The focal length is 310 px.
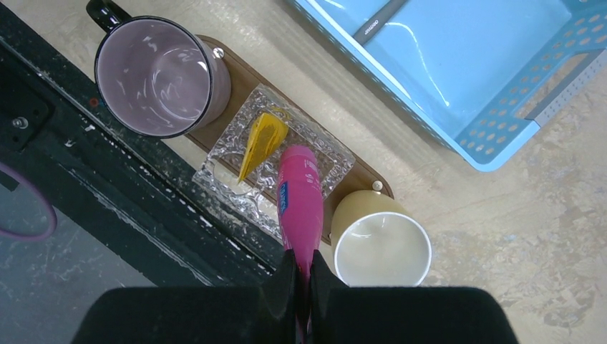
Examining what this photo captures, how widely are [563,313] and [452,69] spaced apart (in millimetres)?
371

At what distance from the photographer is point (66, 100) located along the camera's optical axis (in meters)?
0.35

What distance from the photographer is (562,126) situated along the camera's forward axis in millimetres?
361

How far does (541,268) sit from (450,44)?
31.4cm

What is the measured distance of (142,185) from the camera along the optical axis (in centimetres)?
36.8

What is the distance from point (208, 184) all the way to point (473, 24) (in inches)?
12.60

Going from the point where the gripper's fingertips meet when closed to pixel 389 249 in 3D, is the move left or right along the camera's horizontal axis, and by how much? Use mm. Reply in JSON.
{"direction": "right", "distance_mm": 82}

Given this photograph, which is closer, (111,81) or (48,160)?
(111,81)

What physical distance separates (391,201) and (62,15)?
390 millimetres

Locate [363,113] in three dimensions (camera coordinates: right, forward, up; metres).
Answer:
(0.063, 0.354, 0.071)

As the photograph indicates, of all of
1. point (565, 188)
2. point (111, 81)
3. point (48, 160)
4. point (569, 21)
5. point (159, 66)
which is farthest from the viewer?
point (565, 188)

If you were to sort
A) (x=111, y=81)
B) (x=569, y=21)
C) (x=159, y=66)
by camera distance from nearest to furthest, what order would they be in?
(x=111, y=81)
(x=159, y=66)
(x=569, y=21)

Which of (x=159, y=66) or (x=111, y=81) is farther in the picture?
(x=159, y=66)

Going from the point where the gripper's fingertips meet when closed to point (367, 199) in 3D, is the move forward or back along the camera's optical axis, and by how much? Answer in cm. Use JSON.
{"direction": "forward", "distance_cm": 13.7}

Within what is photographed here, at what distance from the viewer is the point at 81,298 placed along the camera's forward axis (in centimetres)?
39.8

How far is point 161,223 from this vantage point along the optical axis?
1.243 feet

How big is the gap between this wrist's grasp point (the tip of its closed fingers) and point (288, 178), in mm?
55

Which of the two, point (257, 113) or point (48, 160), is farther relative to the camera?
point (48, 160)

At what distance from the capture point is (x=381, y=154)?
14.38 inches

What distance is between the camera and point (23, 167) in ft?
1.17

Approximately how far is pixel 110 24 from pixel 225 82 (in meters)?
0.09

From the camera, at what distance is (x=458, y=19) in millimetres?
330

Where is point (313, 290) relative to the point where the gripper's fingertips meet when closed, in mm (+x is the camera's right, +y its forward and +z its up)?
(3, -59, 4)

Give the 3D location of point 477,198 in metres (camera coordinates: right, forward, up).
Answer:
(0.208, 0.381, -0.027)

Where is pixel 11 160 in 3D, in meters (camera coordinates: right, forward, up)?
(-0.342, 0.354, 0.018)

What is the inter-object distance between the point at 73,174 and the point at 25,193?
0.214ft

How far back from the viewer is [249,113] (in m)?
0.24
